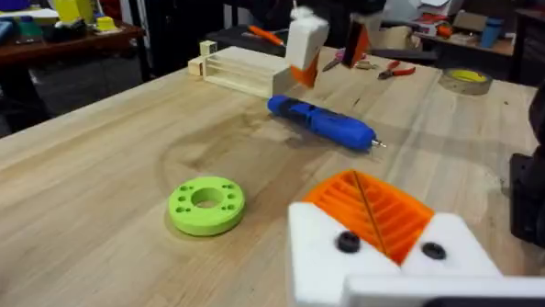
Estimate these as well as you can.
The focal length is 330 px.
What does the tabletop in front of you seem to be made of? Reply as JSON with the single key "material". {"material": "wood"}
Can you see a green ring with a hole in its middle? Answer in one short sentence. Yes, I can see a green ring with a hole in its middle.
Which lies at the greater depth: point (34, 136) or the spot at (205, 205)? Point (34, 136)
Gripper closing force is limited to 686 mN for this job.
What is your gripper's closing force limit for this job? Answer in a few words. 686 mN
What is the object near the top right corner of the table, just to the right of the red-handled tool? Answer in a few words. A roll of tape
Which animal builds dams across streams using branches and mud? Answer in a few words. The beaver
